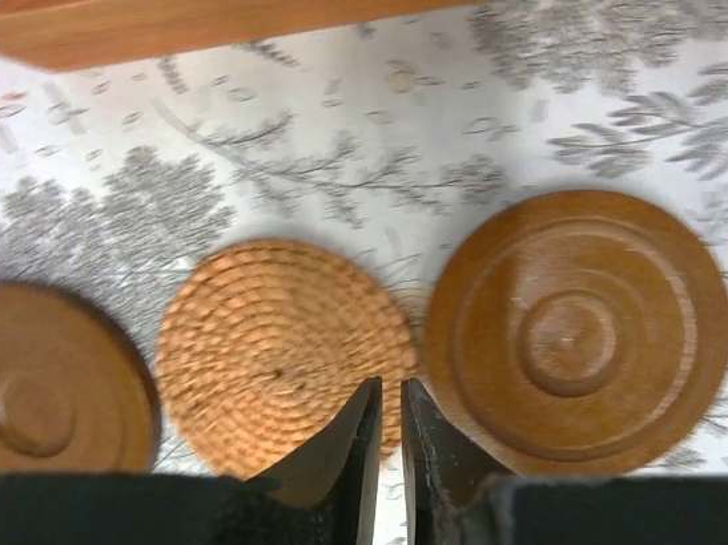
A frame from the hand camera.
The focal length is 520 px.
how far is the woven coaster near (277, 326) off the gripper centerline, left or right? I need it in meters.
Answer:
Approximately 0.044 m left.
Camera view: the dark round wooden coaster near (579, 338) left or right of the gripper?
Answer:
Right, judging by the image.
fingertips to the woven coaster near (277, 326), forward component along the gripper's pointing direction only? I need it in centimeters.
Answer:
Around 4.8 cm forward.
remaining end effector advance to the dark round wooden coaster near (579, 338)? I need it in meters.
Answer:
Looks like 0.037 m.
